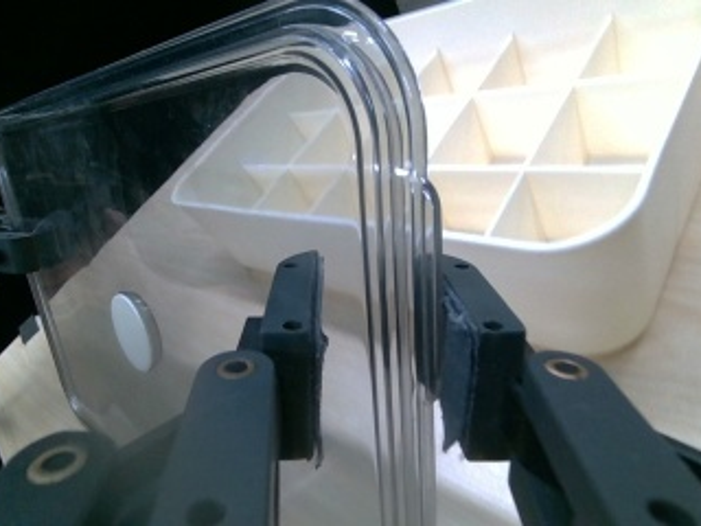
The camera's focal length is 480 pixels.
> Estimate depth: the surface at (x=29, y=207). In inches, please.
10.5
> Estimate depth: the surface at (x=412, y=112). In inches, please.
3.5
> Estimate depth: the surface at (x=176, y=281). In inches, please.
8.4
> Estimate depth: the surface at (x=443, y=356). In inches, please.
3.5
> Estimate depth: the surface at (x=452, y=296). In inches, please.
3.5
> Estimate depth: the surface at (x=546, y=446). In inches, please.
2.5
